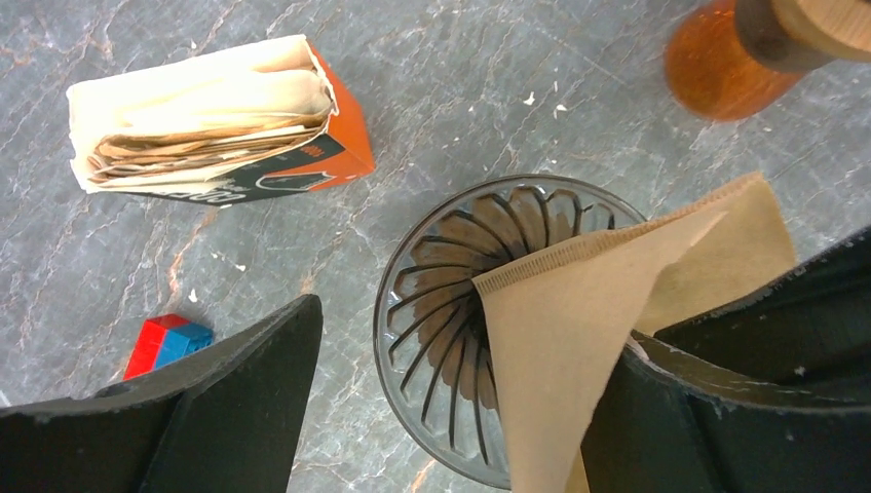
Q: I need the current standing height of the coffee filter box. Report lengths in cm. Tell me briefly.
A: It's 13.2 cm tall.
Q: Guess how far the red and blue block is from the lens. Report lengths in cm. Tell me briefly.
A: The red and blue block sits about 33.2 cm away.
